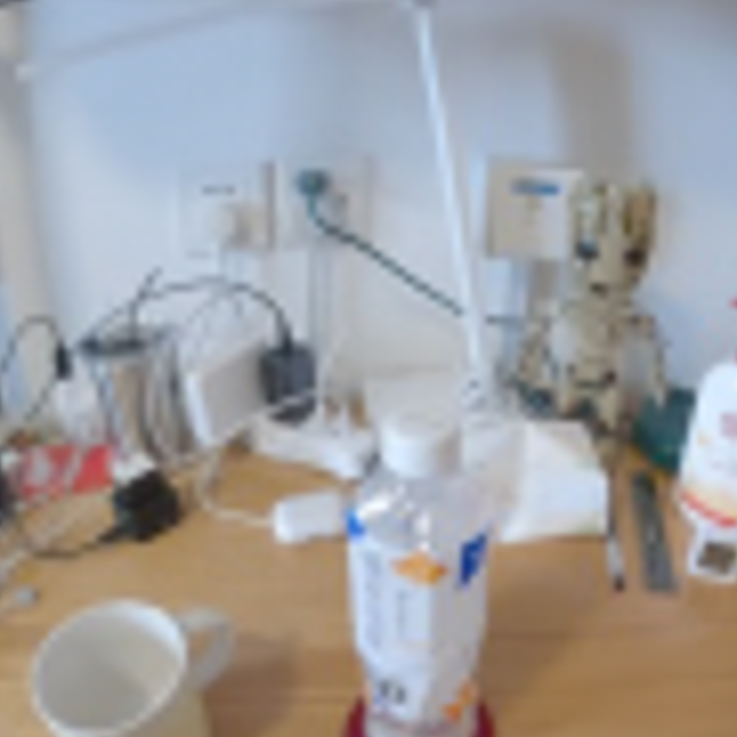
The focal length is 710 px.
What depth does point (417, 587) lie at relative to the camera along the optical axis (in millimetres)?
254

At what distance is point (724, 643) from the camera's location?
399 millimetres

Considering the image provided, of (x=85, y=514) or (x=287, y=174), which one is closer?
(x=85, y=514)

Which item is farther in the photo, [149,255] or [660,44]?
[149,255]

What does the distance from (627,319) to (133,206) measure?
0.446m

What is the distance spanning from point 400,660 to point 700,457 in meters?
0.323

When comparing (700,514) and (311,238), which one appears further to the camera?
(311,238)

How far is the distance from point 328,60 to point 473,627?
0.481 metres

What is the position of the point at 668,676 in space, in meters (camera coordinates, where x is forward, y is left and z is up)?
(0.381, -0.186, -0.186)

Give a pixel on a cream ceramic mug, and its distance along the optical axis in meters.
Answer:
(117, 692), 0.362 meters

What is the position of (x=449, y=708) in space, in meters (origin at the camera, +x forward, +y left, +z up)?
(0.304, -0.036, -0.159)

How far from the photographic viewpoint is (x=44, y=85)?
0.572 m

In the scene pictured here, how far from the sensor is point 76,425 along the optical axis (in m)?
0.649

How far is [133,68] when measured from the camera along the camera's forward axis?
57.0cm

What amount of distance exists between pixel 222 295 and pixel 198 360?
97 millimetres

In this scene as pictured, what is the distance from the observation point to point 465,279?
0.582 meters

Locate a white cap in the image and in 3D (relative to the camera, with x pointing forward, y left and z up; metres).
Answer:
(425,449), at (0.258, -0.021, -0.029)

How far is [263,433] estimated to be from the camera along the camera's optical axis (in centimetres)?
61.3

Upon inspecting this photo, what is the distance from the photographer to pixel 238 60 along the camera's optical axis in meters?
0.569
